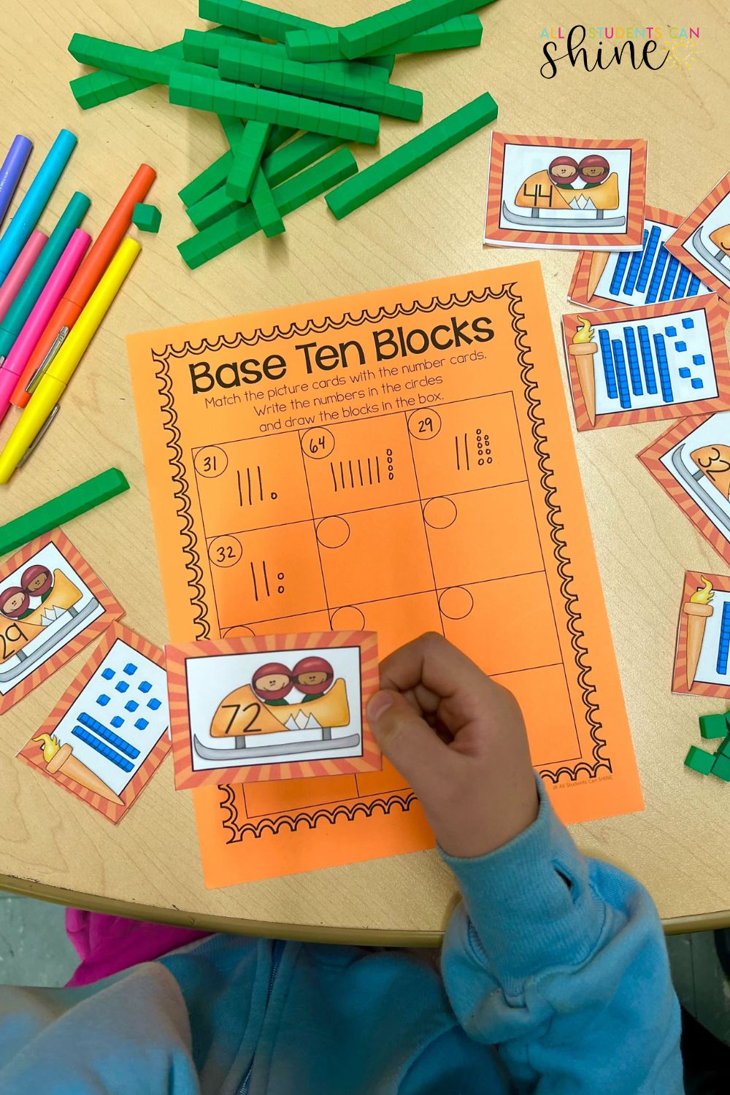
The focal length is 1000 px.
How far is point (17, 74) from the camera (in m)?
0.50
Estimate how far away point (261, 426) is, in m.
0.49
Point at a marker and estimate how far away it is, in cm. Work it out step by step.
Location: (87, 277)
Opposite edges: (14, 402), (150, 168)
Size in pixels = √((150 − 14)² + (402 − 168)²) = 271 px
Real size ≈ 13.3 cm
Distance = focal length × real size ÷ size in pixels = 1000 × 13.3 ÷ 271 = 49.1 cm
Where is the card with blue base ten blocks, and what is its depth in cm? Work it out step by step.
Location: (107, 725)
Opposite edges: (81, 799), (140, 637)
Size in pixels = √((140 − 81)² + (799 − 637)²) = 172 px
Real size ≈ 8.2 cm
Distance = focal length × real size ÷ size in pixels = 1000 × 8.2 ÷ 172 = 47.7 cm
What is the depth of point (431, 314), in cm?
49.1
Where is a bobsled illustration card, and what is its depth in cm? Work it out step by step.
Location: (273, 707)
Opposite edges: (172, 718), (375, 690)
Size in pixels = √((375 − 172)² + (718 − 690)²) = 205 px
Real size ≈ 9.7 cm
Distance = focal length × real size ÷ size in pixels = 1000 × 9.7 ÷ 205 = 47.3 cm
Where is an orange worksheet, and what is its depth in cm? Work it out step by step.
Location: (382, 534)
Opposite edges: (317, 302), (430, 845)
Size in pixels = √((430 − 317)² + (845 − 302)²) = 555 px
Real size ≈ 26.7 cm
Distance = focal length × real size ÷ size in pixels = 1000 × 26.7 ÷ 555 = 48.1 cm
